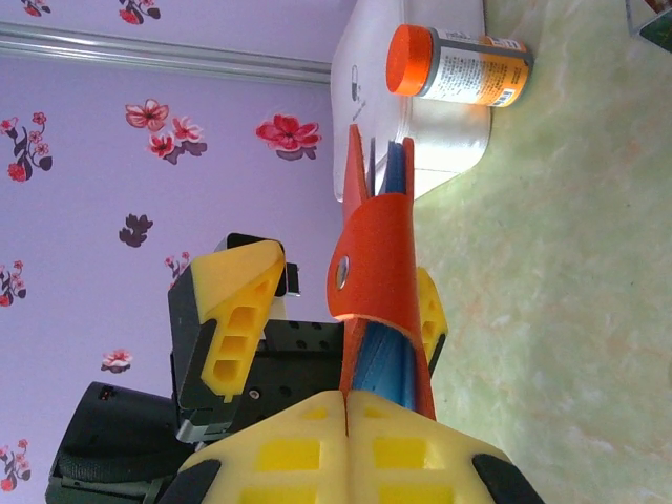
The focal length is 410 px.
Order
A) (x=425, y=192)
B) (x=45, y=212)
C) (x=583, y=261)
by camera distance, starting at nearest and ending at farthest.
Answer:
(x=583, y=261) → (x=425, y=192) → (x=45, y=212)

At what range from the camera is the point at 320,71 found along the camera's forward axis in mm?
756

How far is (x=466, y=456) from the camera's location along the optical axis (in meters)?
0.063

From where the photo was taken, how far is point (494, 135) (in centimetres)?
38.0

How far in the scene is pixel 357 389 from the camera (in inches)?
3.68

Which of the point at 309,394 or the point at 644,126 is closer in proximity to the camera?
the point at 309,394

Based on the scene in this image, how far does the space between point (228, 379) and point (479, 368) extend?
0.301 m

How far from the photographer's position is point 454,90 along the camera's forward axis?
32.9 cm

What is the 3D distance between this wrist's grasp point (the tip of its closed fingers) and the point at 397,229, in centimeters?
4.6

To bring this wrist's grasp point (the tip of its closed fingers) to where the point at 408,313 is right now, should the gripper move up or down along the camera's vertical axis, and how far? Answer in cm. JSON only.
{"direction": "up", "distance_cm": 2.2}

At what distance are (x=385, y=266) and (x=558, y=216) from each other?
0.836 feet

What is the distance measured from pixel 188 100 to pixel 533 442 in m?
0.713

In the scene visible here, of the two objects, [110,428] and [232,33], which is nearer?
[110,428]

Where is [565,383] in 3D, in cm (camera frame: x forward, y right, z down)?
(29.5, 16.5, 9.5)

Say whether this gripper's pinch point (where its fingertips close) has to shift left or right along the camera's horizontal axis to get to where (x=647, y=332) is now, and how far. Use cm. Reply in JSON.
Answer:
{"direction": "right", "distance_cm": 17.8}

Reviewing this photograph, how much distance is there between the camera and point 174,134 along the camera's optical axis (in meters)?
0.704

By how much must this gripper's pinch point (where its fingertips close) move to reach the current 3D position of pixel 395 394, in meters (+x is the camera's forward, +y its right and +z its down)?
(0.004, 0.012, -0.003)

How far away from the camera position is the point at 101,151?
26.47 inches

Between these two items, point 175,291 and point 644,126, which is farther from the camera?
point 644,126

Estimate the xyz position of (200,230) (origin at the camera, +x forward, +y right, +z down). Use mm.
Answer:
(694, -236, -38)

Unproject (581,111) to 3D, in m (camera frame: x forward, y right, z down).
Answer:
(0.283, 0.169, -0.098)

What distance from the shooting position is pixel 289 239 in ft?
2.406

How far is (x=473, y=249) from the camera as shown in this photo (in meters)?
0.414

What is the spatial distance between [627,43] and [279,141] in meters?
0.578

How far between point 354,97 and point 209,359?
415mm

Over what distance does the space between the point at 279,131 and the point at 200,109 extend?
14.4 cm

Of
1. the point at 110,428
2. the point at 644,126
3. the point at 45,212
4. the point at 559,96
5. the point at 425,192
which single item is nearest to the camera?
the point at 110,428
